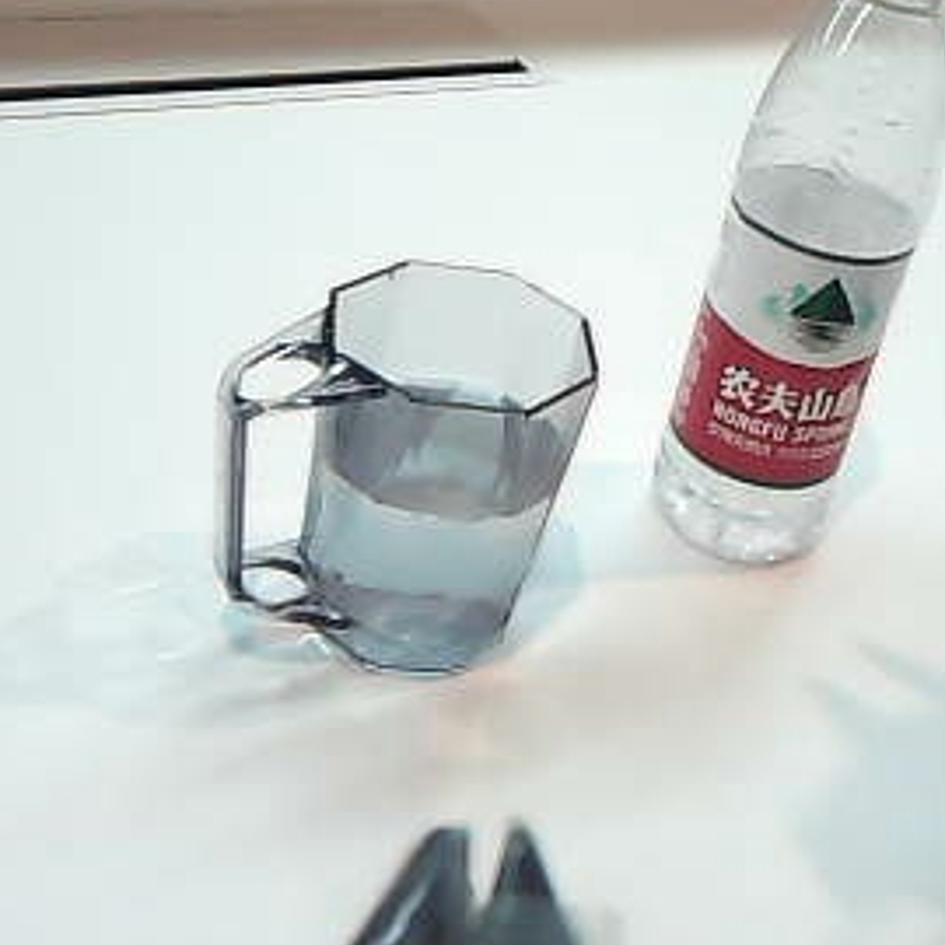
Using column numbers that increase to the right, is the column of the mug the smaller number compared with the bottle at column 834, row 183?
yes
Pushing the bottle at column 834, row 183 away from the mug: right or left, camera view?
right
